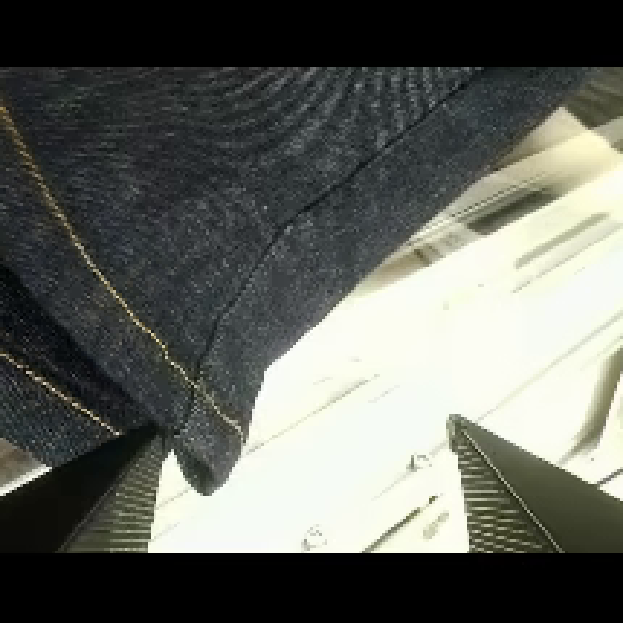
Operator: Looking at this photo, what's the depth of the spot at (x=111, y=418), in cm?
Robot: I'd say 21.3 centimeters.
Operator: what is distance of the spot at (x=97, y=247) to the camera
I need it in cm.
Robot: Close to 18.7 centimeters.
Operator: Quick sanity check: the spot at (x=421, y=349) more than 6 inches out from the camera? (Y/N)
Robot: Y.
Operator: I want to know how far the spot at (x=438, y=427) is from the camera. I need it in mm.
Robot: Somewhere near 366 millimeters.
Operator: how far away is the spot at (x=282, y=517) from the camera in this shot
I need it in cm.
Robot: Maybe 30.8 centimeters.
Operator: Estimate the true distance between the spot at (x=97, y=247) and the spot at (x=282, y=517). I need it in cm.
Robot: My estimate is 16.9 centimeters.
